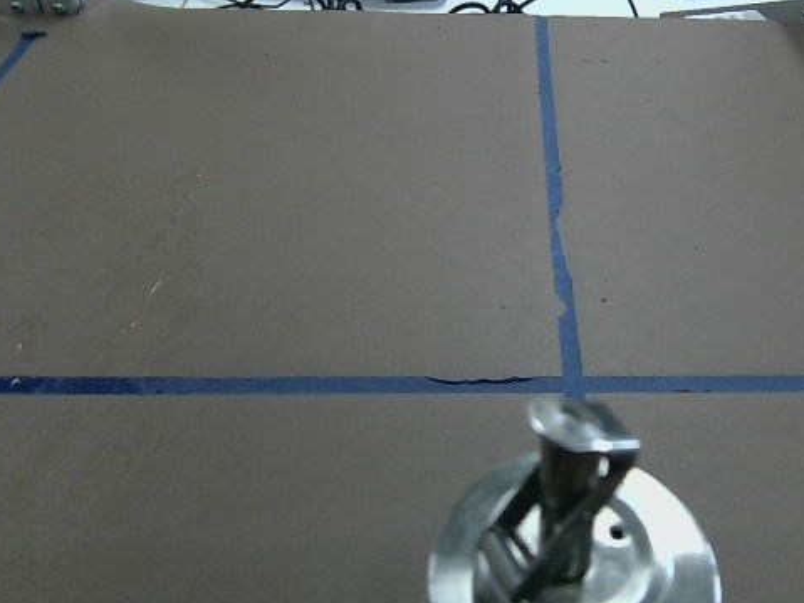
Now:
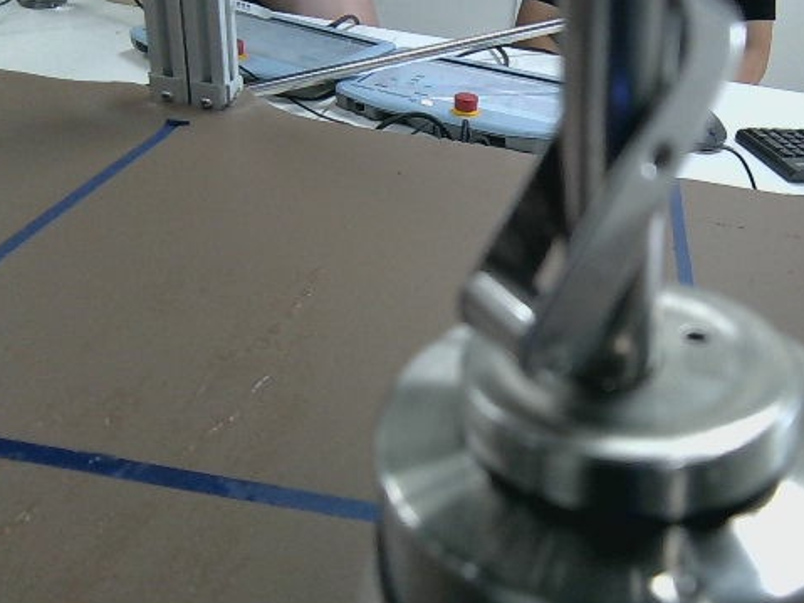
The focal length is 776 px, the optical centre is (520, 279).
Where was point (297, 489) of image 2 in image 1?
[199, 377]
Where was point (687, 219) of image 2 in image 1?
[553, 58]
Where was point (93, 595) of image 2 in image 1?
[36, 492]
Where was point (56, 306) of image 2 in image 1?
out of view
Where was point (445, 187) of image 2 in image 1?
[313, 63]
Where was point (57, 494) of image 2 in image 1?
out of view
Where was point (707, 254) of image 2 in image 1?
[571, 94]
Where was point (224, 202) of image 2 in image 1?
[94, 115]
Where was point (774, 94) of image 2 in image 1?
out of view
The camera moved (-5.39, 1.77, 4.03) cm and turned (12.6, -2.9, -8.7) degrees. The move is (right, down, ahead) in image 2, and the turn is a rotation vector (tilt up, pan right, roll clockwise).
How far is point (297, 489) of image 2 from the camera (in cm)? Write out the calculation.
Match in image 1: (199, 377)
Lens distortion: small
With the camera's turn undone = (199, 377) rotated by (-12.6, 2.9, 8.7) degrees = (206, 504)
Disparity in x = 206 - 297 = -91 px
Pixels from centre = 206 - 520 = -314 px
Depth = (focal length * move right - pixels from centre * move ahead) / disparity = (776 * (-5.39) - (-314) * 4.03) / (-91) = (-4182.64 - (-1265.42)) / (-91) = -2917.22 / (-91) = 32.1 cm
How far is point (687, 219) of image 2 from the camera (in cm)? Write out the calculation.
Match in image 1: (553, 58)
Lens distortion: small
With the camera's turn undone = (553, 58) rotated by (-12.6, 2.9, 8.7) degrees = (610, 243)
Disparity in x = 610 - 687 = -77 px
Pixels from centre = 610 - 520 = 90 px
Depth = (focal length * move right - pixels from centre * move ahead) / disparity = (776 * (-5.39) - 90 * 4.03) / (-77) = (-4182.64 - 362.7) / (-77) = -4545.34 / (-77) = 59.0 cm
